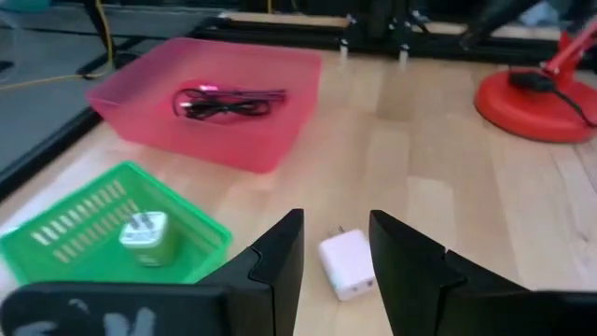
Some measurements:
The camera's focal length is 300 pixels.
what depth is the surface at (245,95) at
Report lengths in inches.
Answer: 17.2 inches
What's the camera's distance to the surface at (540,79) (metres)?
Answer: 0.376 metres
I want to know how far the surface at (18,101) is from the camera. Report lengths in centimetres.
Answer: 206.1 centimetres
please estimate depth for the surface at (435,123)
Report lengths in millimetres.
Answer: 404 millimetres
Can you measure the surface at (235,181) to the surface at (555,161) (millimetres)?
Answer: 370 millimetres
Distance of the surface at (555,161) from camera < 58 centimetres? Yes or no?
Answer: Yes
